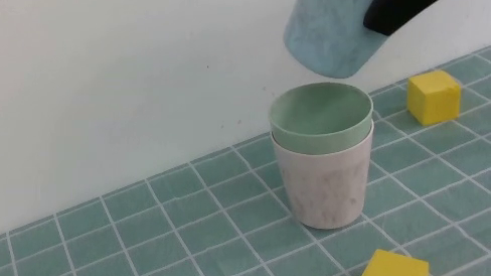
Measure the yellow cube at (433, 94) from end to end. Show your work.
Actual span ≈ 5.2 cm
Opposite edges: (428, 72), (439, 121)
Apparent span = √((439 − 428)² + (121 − 72)²) = 50 px
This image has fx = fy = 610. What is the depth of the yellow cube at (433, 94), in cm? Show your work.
Depth = focal length × actual span ÷ apparent span = 610 × 5.2 ÷ 50 = 63.4 cm
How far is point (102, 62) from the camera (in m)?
0.577
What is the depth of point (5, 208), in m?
0.625
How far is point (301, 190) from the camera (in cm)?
51.0
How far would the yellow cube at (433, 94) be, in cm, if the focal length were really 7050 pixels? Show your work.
Depth = focal length × actual span ÷ apparent span = 7050 × 5.2 ÷ 50 = 733.2 cm
